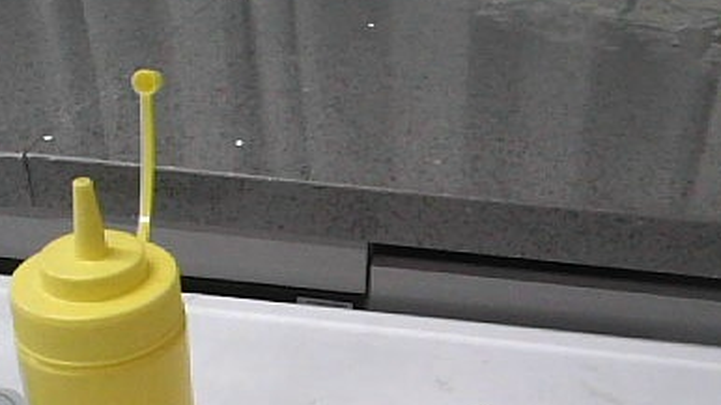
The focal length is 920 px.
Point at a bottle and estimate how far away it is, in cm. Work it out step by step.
Position in the image: (96, 297)
Edges: (19, 363), (186, 344)
Size in pixels = sqrt((186 - 19)^2 + (363 - 344)^2) = 168 px
True size: about 5.9 cm
Distance = focal length * true size / size in pixels = 920 * 5.9 / 168 = 32.3 cm
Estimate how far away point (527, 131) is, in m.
0.660
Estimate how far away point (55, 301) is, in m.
0.326
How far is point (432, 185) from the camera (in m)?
0.575
